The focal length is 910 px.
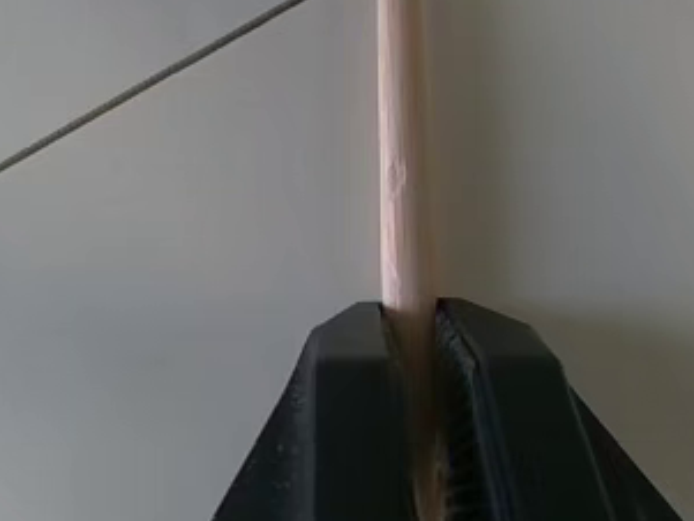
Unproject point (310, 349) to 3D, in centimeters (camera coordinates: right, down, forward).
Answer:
(-0.3, 0.8, 8.0)

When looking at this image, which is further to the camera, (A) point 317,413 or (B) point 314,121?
(B) point 314,121

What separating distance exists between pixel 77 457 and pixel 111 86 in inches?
1.84

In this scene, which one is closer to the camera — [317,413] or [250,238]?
[317,413]

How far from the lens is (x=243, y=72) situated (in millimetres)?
115

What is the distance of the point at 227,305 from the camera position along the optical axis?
10.9 cm

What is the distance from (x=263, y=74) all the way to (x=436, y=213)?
0.028 metres

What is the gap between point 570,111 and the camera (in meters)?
0.110

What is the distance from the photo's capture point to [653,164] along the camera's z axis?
0.354ft

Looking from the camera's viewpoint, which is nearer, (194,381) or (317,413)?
(317,413)

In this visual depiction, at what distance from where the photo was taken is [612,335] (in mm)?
103

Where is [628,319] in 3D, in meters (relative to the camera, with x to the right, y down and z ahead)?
(0.031, 0.007, 0.104)

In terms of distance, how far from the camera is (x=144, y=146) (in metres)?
0.115

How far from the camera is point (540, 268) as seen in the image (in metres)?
0.105

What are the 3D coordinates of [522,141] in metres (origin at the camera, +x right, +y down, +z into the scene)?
(0.021, -0.014, 0.109)

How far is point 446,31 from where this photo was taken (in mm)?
112

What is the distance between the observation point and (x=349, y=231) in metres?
0.109

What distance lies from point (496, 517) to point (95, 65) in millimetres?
81

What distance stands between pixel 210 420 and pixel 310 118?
0.038 meters

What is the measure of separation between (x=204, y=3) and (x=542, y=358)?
6.7cm

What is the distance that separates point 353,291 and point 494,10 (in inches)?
1.53
